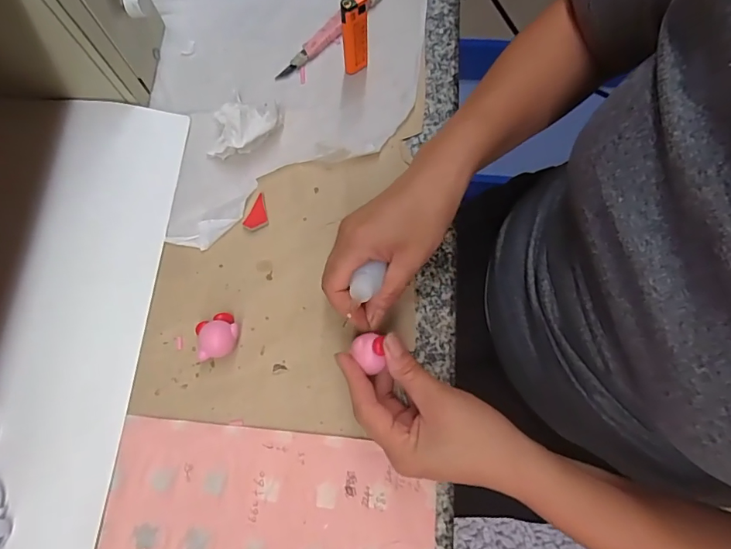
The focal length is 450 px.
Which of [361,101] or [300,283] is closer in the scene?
[300,283]

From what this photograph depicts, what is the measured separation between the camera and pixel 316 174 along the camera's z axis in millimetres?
412

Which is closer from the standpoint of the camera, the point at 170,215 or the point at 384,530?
the point at 384,530

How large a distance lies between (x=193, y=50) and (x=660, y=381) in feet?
1.586

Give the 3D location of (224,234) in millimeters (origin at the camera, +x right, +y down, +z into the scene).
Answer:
(-127, -36, 394)

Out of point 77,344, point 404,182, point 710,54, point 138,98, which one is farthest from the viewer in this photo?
point 138,98

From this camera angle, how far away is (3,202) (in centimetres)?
39.1

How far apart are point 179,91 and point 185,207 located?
125 millimetres

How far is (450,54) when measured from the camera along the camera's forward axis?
445 millimetres

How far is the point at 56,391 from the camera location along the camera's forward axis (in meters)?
0.358

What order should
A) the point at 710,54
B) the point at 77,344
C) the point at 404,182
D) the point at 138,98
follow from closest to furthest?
the point at 710,54 → the point at 404,182 → the point at 77,344 → the point at 138,98

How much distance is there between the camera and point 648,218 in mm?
259

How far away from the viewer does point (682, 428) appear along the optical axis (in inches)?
9.85

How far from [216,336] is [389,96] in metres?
0.274

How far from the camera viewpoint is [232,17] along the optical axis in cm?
45.3

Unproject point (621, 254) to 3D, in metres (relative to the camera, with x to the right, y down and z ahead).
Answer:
(0.147, -0.012, 0.269)

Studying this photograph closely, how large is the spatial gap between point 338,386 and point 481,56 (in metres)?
1.013

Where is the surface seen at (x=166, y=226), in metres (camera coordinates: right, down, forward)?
(-0.184, -0.045, 0.404)

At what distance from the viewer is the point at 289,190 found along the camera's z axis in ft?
1.338

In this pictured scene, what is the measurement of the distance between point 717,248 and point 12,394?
47.8 centimetres

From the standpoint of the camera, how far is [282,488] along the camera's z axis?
1.129 feet

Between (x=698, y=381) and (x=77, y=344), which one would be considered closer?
(x=698, y=381)

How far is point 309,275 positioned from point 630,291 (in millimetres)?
233
